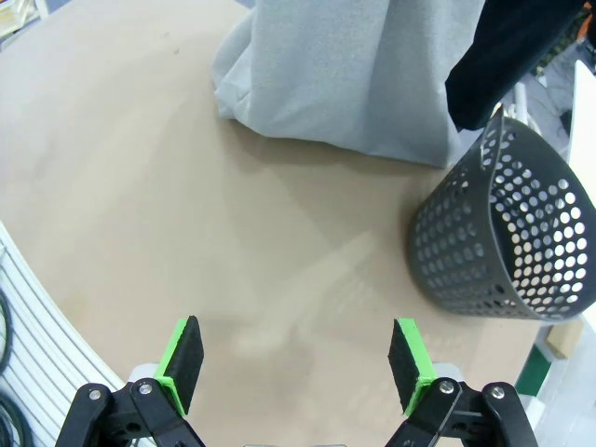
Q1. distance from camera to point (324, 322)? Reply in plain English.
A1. Looking through the camera, point (324, 322) is about 42.4 centimeters away.

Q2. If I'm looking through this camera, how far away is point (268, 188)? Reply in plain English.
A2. The camera sees point (268, 188) at a depth of 46.1 centimeters.

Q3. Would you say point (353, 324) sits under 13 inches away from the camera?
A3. no

